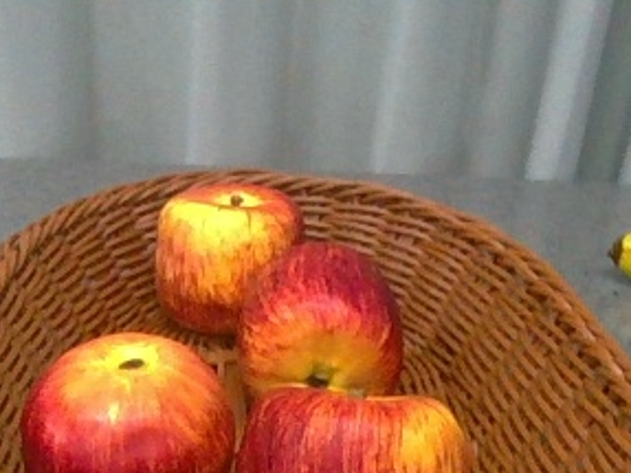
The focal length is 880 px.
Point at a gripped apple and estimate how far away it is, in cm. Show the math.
Pixel: (220, 232)
Endpoints: (167, 312), (258, 185)
Size in pixels = √((258 - 167)² + (312 - 185)²) = 156 px
True size ≈ 7.2 cm
Depth = focal length · true size / size in pixels = 880 · 7.2 / 156 = 40.6 cm
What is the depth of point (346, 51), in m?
0.656
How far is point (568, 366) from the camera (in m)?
0.321
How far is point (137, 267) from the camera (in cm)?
43.2
